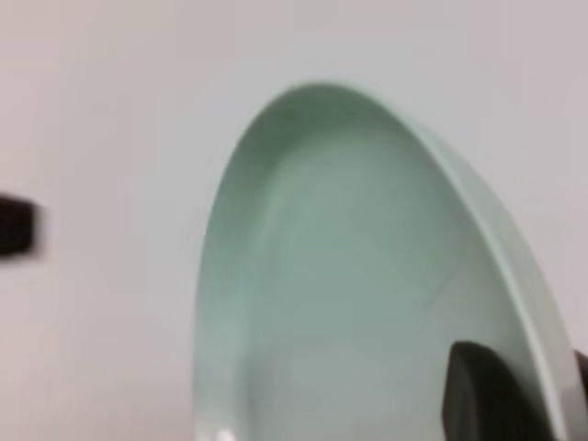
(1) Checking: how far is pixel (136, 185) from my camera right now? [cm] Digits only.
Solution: 56.6
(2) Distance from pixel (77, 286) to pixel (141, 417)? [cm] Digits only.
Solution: 16.0
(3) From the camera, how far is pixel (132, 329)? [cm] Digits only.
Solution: 61.0
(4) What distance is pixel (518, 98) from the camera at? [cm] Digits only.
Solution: 44.5
